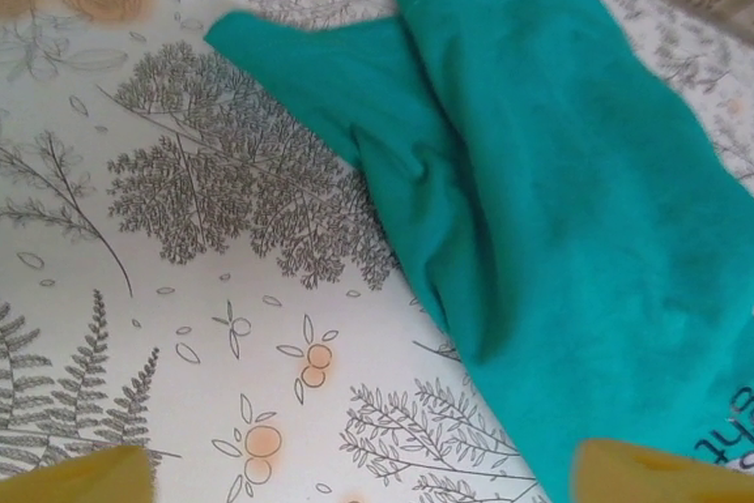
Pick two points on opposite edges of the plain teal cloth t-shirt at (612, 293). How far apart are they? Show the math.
Physical size ~ 26.0 cm
Edges: (400, 10), (742, 467)
Size in the image = sqrt((742 - 400)**2 + (467 - 10)**2) = 571 px
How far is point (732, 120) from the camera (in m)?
0.319
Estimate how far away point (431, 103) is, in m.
0.227
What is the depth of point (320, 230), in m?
0.206
